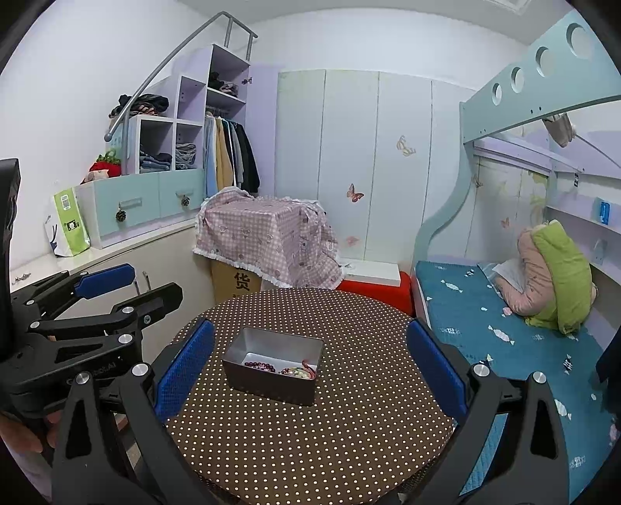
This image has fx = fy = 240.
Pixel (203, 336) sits 0.101m from the camera.
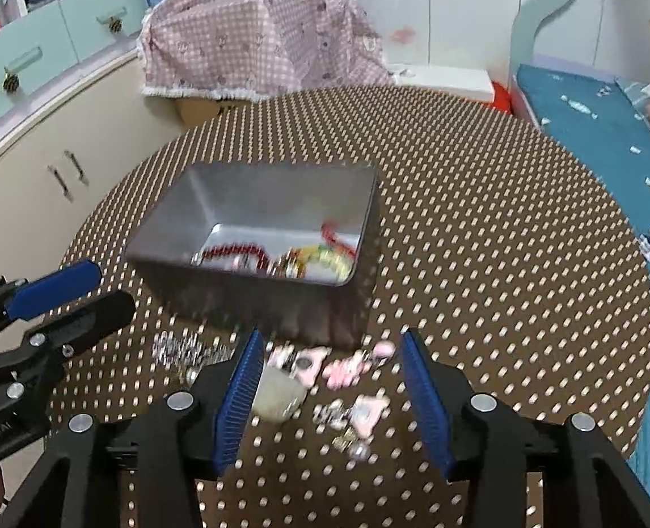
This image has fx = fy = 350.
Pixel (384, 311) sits 0.223m from the camera.
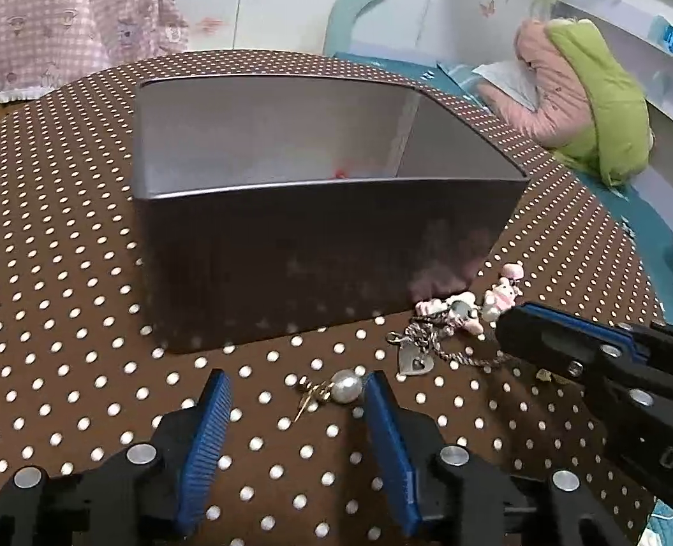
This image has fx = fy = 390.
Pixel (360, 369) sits 0.146m from the camera.
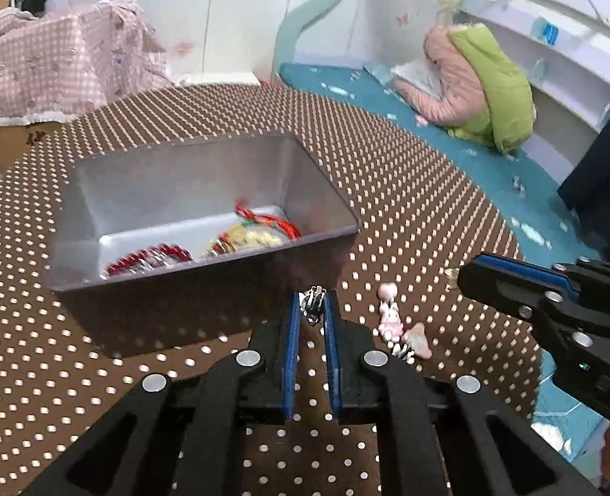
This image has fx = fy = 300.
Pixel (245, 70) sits 1.400m from the camera.
